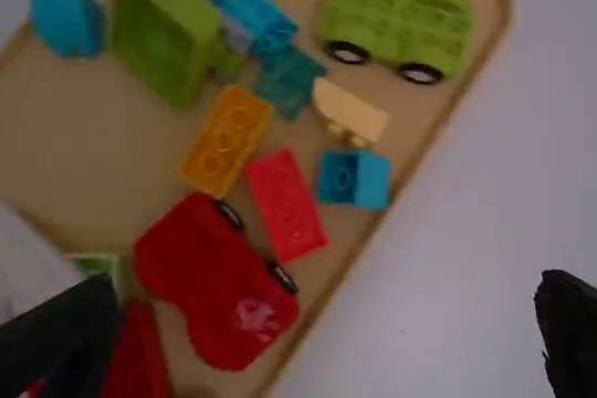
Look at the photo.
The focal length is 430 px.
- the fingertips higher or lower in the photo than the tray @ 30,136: lower
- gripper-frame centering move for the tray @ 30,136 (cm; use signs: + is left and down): [19.5, 4.9]
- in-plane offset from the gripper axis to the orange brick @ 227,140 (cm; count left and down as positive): [6.1, 4.3]
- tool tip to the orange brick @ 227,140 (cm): 18.0
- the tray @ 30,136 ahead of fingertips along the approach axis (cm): 18.2
